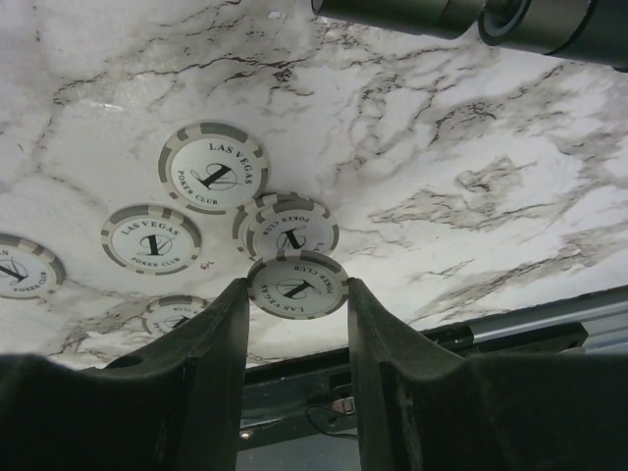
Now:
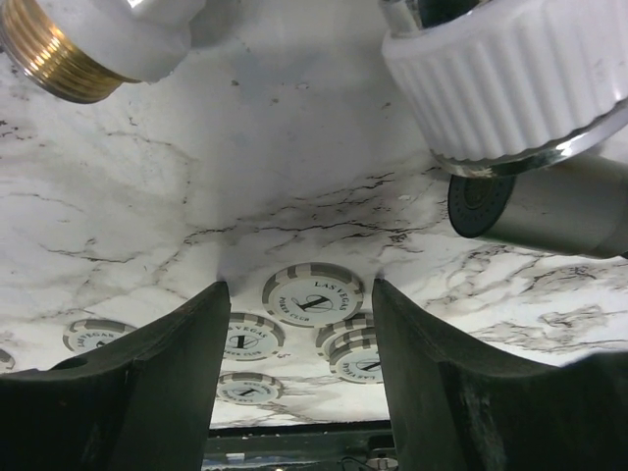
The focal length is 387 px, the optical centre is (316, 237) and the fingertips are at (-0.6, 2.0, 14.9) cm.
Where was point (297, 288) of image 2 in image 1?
[193, 155]
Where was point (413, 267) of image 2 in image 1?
[310, 117]
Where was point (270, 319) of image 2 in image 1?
[178, 210]
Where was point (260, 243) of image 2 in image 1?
[139, 97]
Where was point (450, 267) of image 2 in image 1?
[348, 114]
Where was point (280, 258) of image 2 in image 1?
[165, 117]
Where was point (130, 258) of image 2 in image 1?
[0, 133]
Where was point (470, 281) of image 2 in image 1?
[373, 133]
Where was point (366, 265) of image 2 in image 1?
[259, 119]
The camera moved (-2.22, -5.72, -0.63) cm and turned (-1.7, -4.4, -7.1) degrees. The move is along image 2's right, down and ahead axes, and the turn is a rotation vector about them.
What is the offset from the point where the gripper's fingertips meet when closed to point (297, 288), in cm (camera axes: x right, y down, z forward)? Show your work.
Match in image 1: (193, 155)
Lens distortion: small
With the camera's turn undone = (193, 155) rotated by (1.7, 4.4, 7.1) degrees = (236, 132)
Disparity in y = 132 - 288 = -156 px
Pixels from centre = 132 - 237 = -105 px
Depth = (focal length * move down - pixels from centre * move ahead) / disparity = (387 * (-5.72) - (-105) * (-0.63)) / (-156) = (-2213.64 - 66.15) / (-156) = -2279.79 / (-156) = 14.6 cm
Right of the camera = (x - centre x) * depth / focal length = (297 - 316) * 14.6 / 387 = -0.7 cm
Down from the camera = (y - centre y) * depth / focal length = (288 - 237) * 14.6 / 387 = 1.9 cm
From the fingertips = (right, down, depth) - fingertips = (-0.7, 1.9, 14.6) - (-0.6, 2.0, 14.9) = (-0.1, -0.1, -0.3) cm
Between the fingers? yes
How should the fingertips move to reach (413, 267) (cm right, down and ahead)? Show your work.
Match in image 1: (310, 117)
Lens distortion: small
With the camera's turn undone = (310, 117) rotated by (1.7, 4.4, 7.1) degrees = (356, 106)
Disparity in y = 106 - 267 = -161 px
Pixels from centre = 106 - 237 = -131 px
Depth = (focal length * move down - pixels from centre * move ahead) / disparity = (387 * (-5.72) - (-131) * (-0.63)) / (-161) = (-2213.64 - 82.53) / (-161) = -2296.17 / (-161) = 14.3 cm
Right of the camera = (x - centre x) * depth / focal length = (413 - 316) * 14.3 / 387 = 3.6 cm
Down from the camera = (y - centre y) * depth / focal length = (267 - 237) * 14.3 / 387 = 1.1 cm
From the fingertips = (right, down, depth) - fingertips = (3.6, 1.1, 14.3) - (-0.6, 2.0, 14.9) = (4.2, -0.9, -0.6) cm
Between the fingers? maybe
